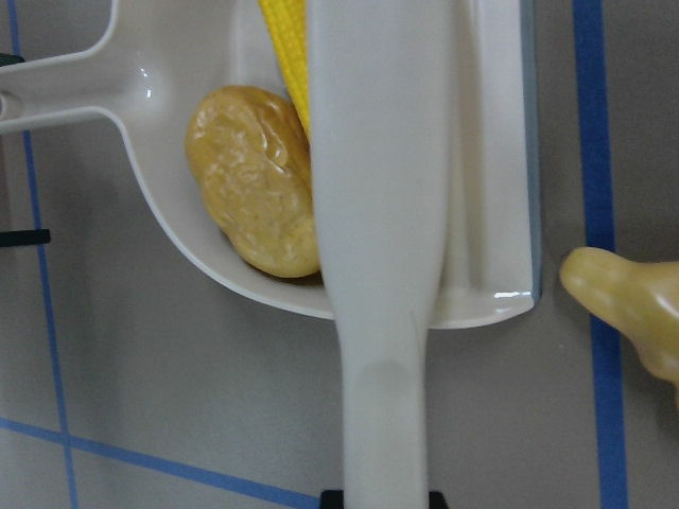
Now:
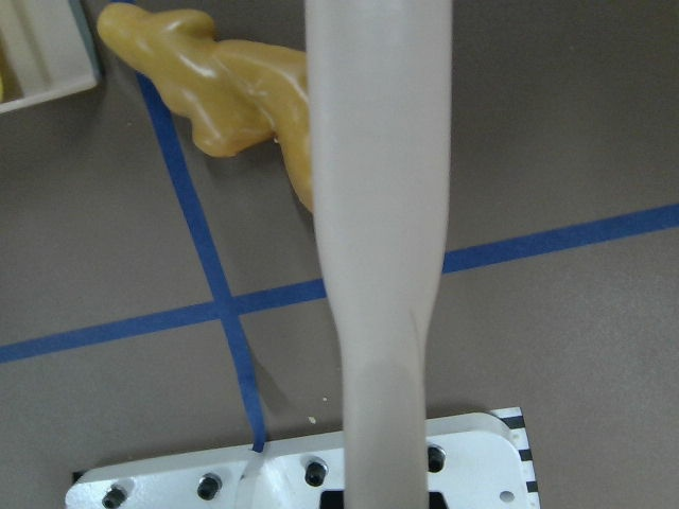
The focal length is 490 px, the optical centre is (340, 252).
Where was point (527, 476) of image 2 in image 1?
out of view
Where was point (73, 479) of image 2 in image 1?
out of view
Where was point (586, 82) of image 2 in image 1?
out of view
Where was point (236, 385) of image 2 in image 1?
out of view
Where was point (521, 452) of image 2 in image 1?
out of view
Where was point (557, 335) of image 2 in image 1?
out of view
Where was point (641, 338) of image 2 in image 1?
out of view
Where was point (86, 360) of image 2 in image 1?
out of view
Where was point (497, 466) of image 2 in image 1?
out of view
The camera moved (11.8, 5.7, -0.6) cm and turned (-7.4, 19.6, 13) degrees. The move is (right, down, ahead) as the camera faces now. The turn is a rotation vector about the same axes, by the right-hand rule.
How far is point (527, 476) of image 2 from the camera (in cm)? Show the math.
In image 1: out of view, so can't triangulate
Depth by eye ≈ 24.8 cm
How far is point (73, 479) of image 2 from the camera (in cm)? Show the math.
In image 1: out of view, so can't triangulate
Depth by eye ≈ 29.6 cm
